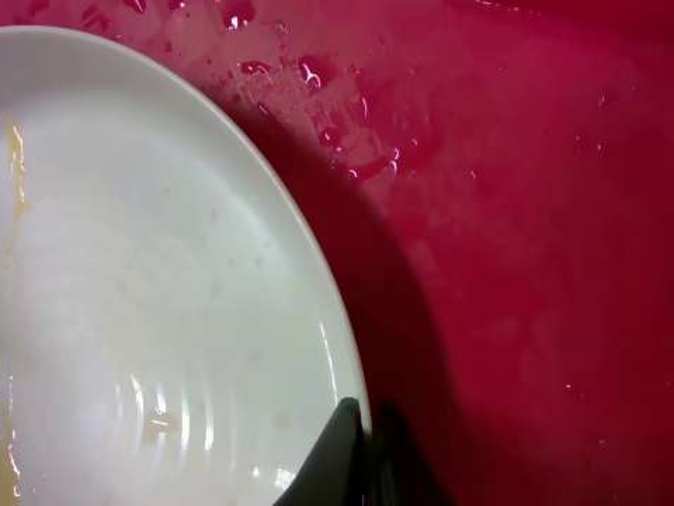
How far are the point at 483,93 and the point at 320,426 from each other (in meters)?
0.08

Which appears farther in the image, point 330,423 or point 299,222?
point 299,222

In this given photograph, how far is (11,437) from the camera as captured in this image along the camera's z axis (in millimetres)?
136

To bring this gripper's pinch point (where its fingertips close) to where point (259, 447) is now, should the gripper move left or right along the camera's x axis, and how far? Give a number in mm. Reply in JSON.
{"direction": "left", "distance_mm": 24}

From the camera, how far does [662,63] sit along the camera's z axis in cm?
7.8

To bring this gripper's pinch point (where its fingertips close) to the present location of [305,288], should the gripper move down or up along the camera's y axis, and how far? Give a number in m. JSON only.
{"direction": "up", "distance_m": 0.027}

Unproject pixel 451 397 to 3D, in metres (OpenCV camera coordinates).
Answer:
(0.024, 0.030, 0.094)

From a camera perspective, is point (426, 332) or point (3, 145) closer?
point (426, 332)

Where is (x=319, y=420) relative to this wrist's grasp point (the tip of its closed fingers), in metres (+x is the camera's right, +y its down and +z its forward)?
(-0.010, 0.003, 0.007)

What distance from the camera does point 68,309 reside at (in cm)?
12.5

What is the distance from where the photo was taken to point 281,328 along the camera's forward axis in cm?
10.3

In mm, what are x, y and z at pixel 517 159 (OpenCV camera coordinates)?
(36, -19, 88)

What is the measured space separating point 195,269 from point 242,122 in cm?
3.6

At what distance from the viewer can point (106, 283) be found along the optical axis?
120 millimetres

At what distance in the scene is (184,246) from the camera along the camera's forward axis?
111 millimetres

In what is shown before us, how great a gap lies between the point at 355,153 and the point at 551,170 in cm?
4.0

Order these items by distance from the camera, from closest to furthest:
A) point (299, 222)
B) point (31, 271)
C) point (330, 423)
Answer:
point (330, 423), point (299, 222), point (31, 271)

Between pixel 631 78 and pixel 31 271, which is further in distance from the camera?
pixel 31 271

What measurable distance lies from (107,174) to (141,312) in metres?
0.04

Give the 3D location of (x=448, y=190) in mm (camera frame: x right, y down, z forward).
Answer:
(23, -13, 93)

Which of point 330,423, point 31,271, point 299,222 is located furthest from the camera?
point 31,271

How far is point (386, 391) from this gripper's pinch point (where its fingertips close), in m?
0.008

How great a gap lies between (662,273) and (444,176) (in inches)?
1.76

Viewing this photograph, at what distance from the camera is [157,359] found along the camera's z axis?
116 millimetres

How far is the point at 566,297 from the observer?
86 mm

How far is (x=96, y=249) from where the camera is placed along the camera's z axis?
0.395 ft

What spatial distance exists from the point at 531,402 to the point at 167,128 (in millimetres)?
102
